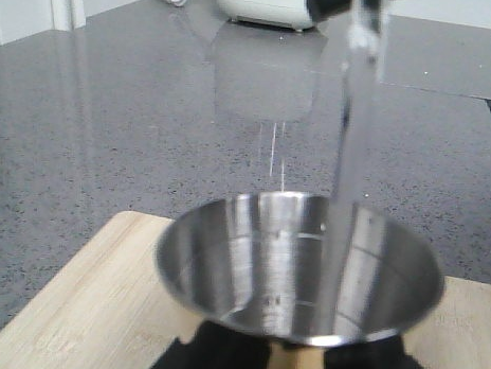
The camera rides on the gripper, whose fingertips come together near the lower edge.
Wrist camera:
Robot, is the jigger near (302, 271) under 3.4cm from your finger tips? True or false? true
